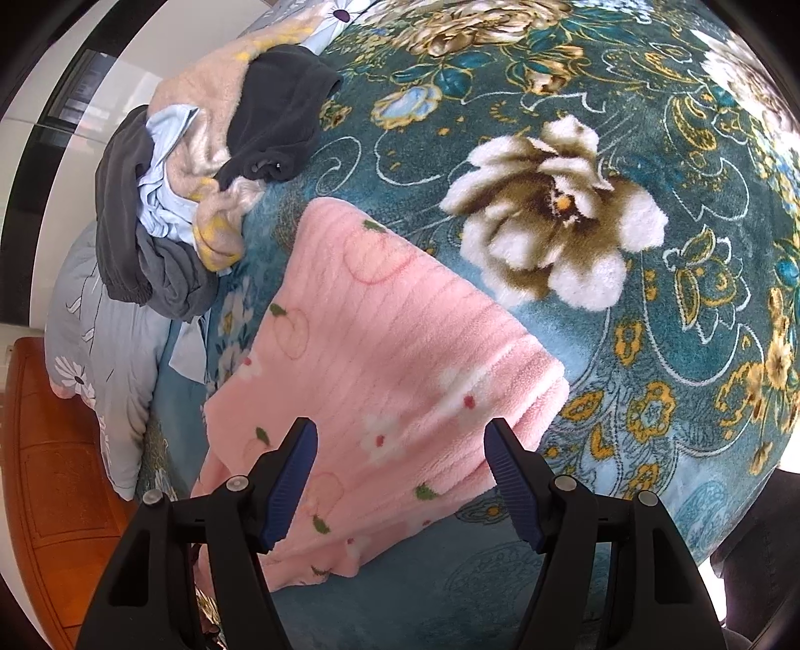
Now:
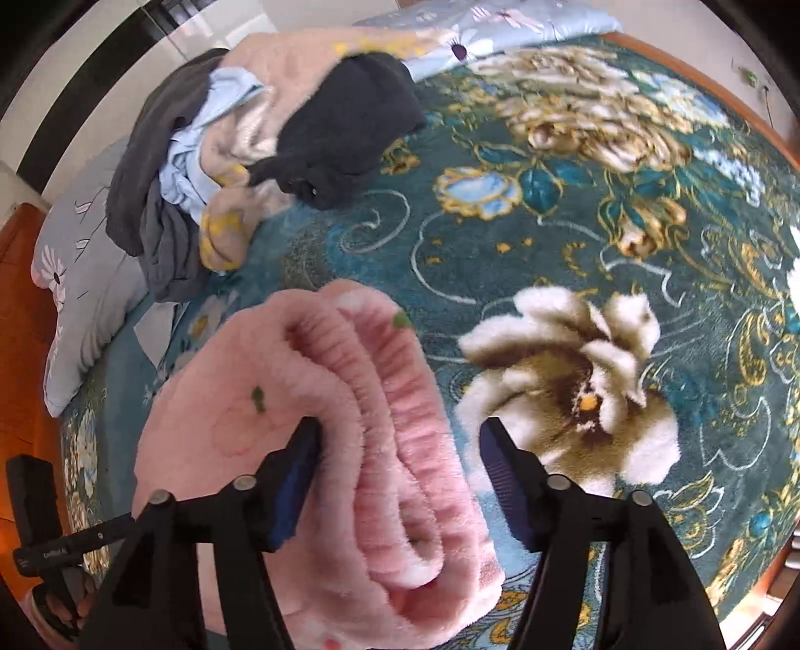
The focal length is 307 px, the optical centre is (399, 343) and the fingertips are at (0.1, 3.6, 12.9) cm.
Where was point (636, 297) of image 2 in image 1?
[564, 118]
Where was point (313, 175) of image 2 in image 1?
[270, 154]
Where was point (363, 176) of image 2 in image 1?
[311, 139]
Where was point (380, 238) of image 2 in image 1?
[346, 172]
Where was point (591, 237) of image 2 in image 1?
[508, 94]
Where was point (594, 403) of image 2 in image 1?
[568, 201]
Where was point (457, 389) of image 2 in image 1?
[455, 238]
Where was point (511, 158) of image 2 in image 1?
[421, 72]
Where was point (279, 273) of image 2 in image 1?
[278, 241]
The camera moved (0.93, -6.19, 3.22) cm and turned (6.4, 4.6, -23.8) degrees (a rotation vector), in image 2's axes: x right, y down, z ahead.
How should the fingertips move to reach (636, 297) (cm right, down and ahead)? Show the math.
Same point in image 1: (564, 118)
Lens distortion: too large to triangulate
Estimated depth ≈ 16.6 cm
Right of the camera ≈ 16.7 cm
Down from the camera ≈ -3.2 cm
From the fingertips = (right, down, depth) - fingertips = (16.7, -3.2, 16.6) - (0.1, 3.6, 12.9) = (16.6, -6.8, 3.7) cm
Is that point where the fingertips would close? no
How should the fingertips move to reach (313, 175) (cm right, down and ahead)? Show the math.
Same point in image 1: (270, 154)
Lens distortion: too large to triangulate
Estimated depth ≈ 26.1 cm
Right of the camera ≈ -8.4 cm
Down from the camera ≈ -16.6 cm
From the fingertips = (right, down, depth) - fingertips = (-8.4, -16.6, 26.1) - (0.1, 3.6, 12.9) = (-8.5, -20.2, 13.2) cm
Is that point where the fingertips would close? no
